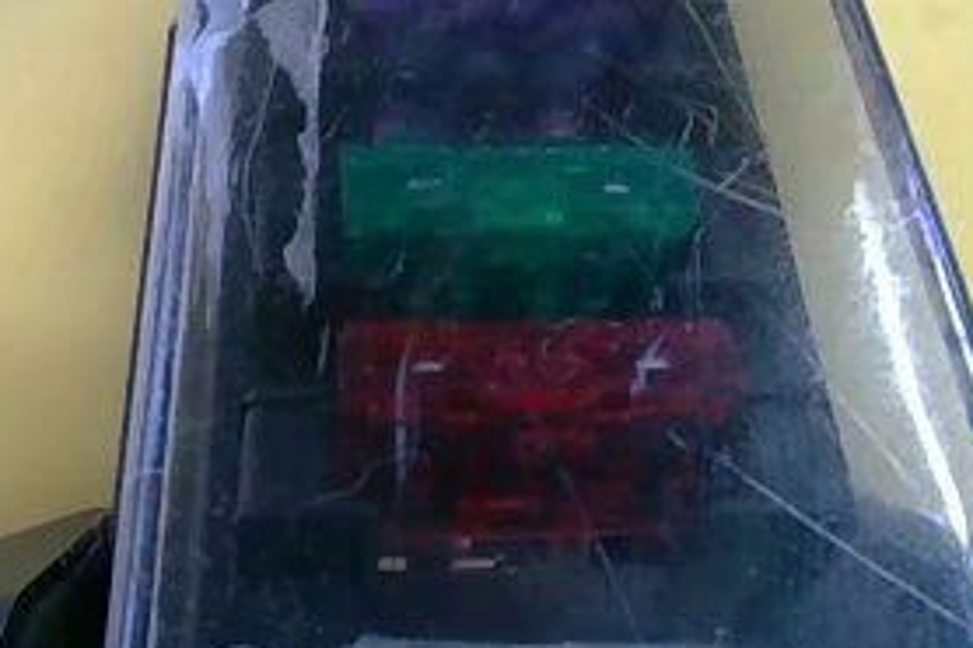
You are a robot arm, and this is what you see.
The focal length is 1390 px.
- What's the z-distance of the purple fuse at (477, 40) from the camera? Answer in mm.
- ~92 millimetres
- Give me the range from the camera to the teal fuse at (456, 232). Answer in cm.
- ~8.2 centimetres
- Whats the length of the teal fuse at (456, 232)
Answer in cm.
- ~2.1 centimetres
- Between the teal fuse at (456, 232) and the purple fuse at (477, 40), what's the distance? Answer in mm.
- ~18 millimetres
